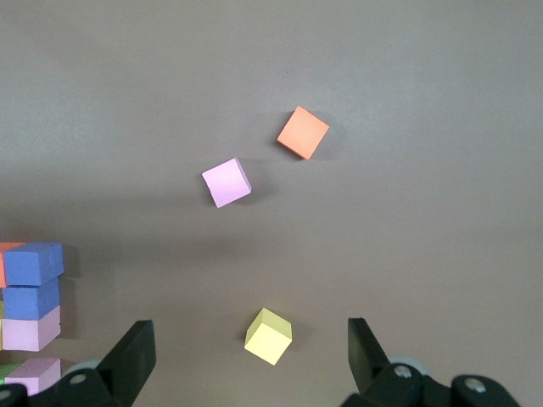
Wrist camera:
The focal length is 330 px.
Quick one: depth of the spot at pixel (413, 107)?
Answer: About 22 inches.
For this image, determine the depth of the spot at pixel (271, 94).
Answer: About 22 inches.
Tell me the distance from the viewpoint to the spot at pixel (148, 219).
Answer: About 24 inches.
how far apart the spot at pixel (271, 94) and the spot at pixel (148, 219)
Answer: About 12 inches.
How far is the spot at pixel (160, 313) away from the spot at pixel (369, 69)?
Answer: About 23 inches.
Let me know the depth of the spot at pixel (160, 313).
Answer: About 25 inches.
What's the depth to the spot at pixel (369, 69)?
Answer: About 22 inches.
how far is the spot at pixel (413, 107) from the spot at pixel (459, 305) in real life
Answer: About 15 inches.
